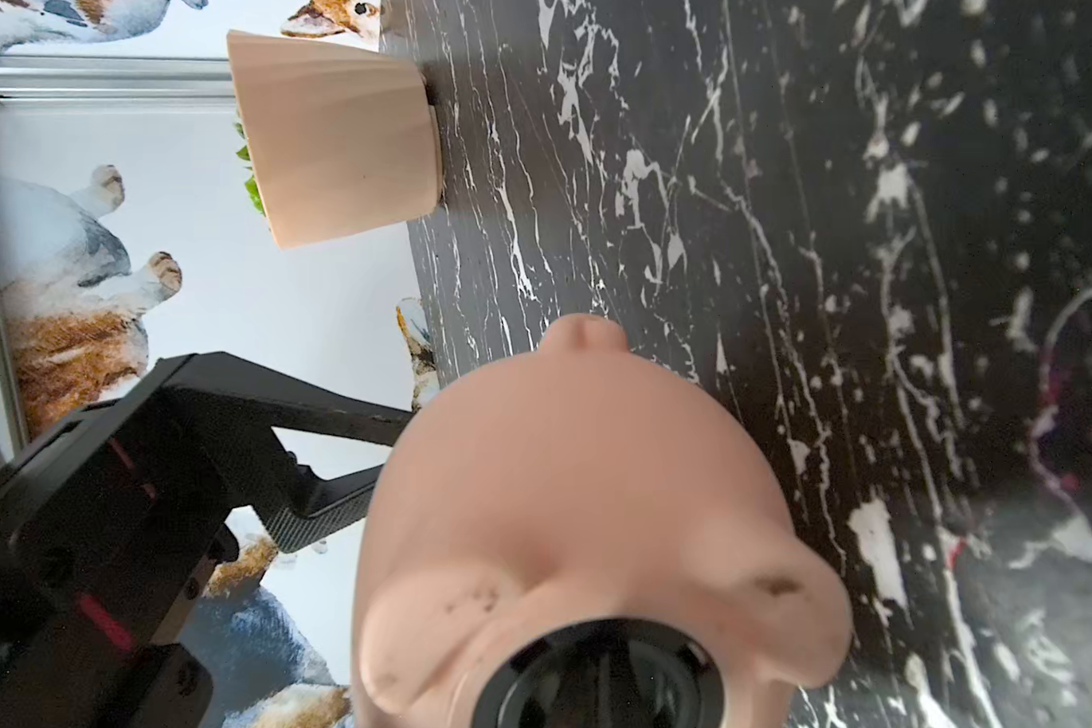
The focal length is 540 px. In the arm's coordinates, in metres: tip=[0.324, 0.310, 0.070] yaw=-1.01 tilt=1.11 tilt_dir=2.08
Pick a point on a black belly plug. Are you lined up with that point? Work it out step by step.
Black belly plug: pixel (491, 709)
Spot straight below the gripper: (608, 669)
Error right in the picture ~ 0.003 m
Error up in the picture ~ 0.006 m, ignoring height (the point only appears below the landing spot because of the viewpoint)
Picture right, in the arm's axes = (cos(yaw), sin(yaw)) = (cos(-1.01), sin(-1.01)) = (0.532, -0.847)
Picture up, in the arm's axes = (-sin(yaw), cos(yaw)) = (0.847, 0.532)
Move = error right * picture right + error up * picture up = 0.003 * (0.532, -0.847) + 0.006 * (0.847, 0.532) = (0.007, 0.001) m
Target = tip + move = (0.324, 0.310) + (0.007, 0.001) = (0.331, 0.311) m
Distance to move = sqrt(0.007**2 + 0.001**2) = 0.007 m
Lined up (within 0.02 m)? 0.007 < 0.02, so yes
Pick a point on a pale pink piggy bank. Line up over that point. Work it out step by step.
Pale pink piggy bank: pixel (573, 475)
Spot straight below the gripper: (608, 669)
Error right in the picture ~ -0.004 m
Error up in the picture ~ 0.037 m
Picture right, in the arm's axes = (cos(yaw), sin(yaw)) = (cos(-1.01), sin(-1.01)) = (0.532, -0.847)
Picture up, in the arm's axes = (-sin(yaw), cos(yaw)) = (0.847, 0.532)
Move = error right * picture right + error up * picture up = -0.004 * (0.532, -0.847) + 0.037 * (0.847, 0.532) = (0.029, 0.023) m
Target = tip + move = (0.324, 0.310) + (0.029, 0.023) = (0.353, 0.333) m
Distance to move = sqrt(0.029**2 + 0.023**2) = 0.037 m
Lined up already (within 0.02 m)? 0.037 >= 0.02, so no
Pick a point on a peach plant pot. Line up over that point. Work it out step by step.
Peach plant pot: pixel (335, 137)
Spot straight below the gripper: (608, 669)
Error right in the picture ~ -0.356 m
Error up in the picture ~ 0.068 m
Picture right, in the arm's axes = (cos(yaw), sin(yaw)) = (cos(-1.01), sin(-1.01)) = (0.532, -0.847)
Picture up, in the arm's axes = (-sin(yaw), cos(yaw)) = (0.847, 0.532)
Move = error right * picture right + error up * picture up = -0.356 * (0.532, -0.847) + 0.068 * (0.847, 0.532) = (-0.132, 0.338) m
Target = tip + move = (0.324, 0.310) + (-0.132, 0.338) = (0.192, 0.648) m
Distance to move = sqrt((-0.132)**2 + 0.338**2) = 0.363 m
Lined up already (within 0.02 m)? 0.363 >= 0.02, so no
